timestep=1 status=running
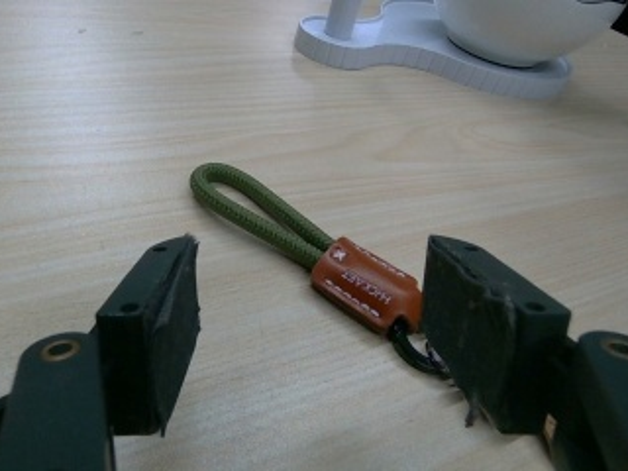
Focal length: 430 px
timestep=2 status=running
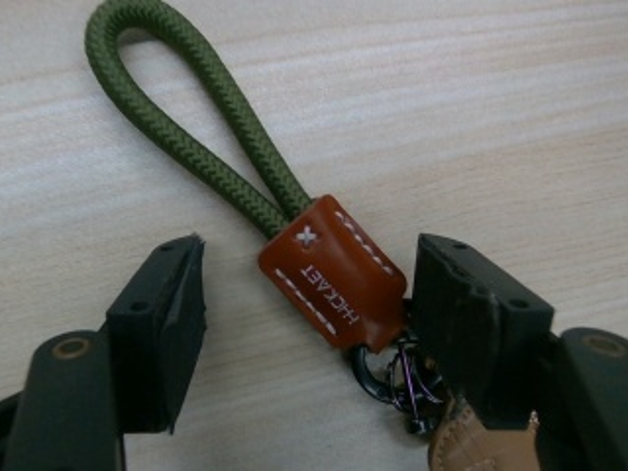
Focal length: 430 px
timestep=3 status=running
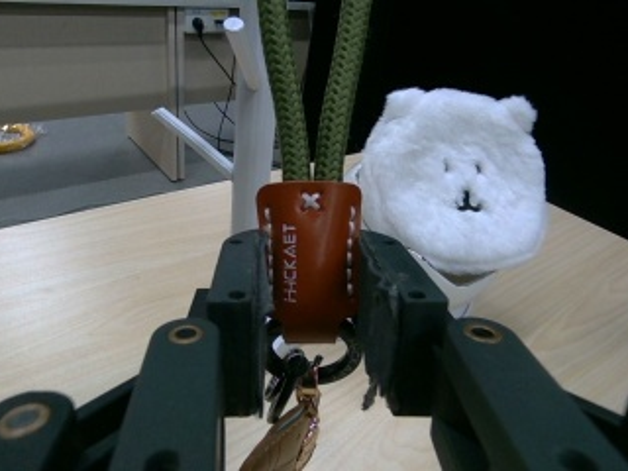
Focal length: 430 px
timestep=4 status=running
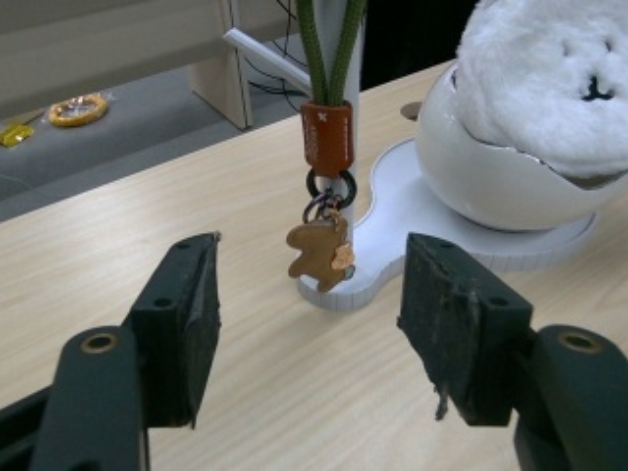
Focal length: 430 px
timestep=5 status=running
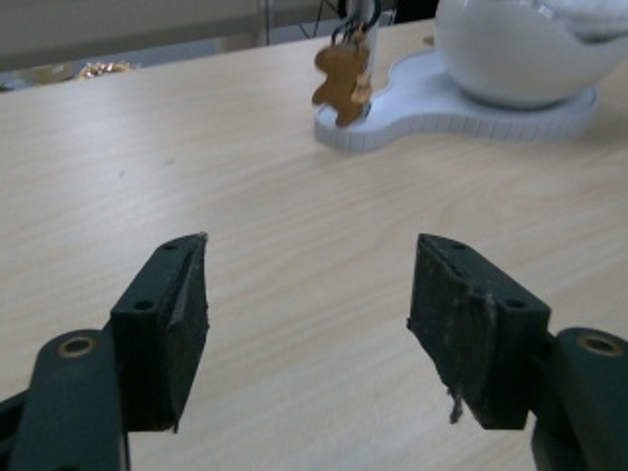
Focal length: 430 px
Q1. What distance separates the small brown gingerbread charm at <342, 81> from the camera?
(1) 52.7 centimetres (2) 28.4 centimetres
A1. 2

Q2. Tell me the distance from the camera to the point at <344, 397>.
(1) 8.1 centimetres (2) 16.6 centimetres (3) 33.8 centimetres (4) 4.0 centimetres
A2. 2

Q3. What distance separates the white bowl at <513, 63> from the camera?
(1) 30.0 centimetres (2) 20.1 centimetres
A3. 1

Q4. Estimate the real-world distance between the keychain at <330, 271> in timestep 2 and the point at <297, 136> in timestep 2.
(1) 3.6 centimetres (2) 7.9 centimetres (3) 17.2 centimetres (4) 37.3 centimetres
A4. 1

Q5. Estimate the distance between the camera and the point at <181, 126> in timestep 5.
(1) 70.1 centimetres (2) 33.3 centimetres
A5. 2

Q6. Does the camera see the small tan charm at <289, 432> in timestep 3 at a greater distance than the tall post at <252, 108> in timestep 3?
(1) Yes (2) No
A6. 2

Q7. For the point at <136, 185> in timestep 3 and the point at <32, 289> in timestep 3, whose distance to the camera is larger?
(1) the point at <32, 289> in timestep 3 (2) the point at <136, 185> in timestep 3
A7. 2

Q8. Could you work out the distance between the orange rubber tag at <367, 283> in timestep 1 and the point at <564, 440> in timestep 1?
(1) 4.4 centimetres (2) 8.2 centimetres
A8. 2

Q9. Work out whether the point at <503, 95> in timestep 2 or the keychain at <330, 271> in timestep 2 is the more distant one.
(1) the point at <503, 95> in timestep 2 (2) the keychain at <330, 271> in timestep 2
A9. 1

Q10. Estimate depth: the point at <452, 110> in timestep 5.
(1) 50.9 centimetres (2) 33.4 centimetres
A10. 2

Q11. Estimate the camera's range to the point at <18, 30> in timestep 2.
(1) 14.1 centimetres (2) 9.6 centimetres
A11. 2

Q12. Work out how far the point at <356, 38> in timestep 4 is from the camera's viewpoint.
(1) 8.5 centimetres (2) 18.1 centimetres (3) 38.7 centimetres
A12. 2

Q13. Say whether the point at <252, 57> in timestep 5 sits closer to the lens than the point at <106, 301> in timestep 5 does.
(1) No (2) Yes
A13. 1

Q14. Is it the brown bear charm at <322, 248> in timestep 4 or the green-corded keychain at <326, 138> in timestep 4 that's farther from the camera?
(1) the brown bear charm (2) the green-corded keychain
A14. 1

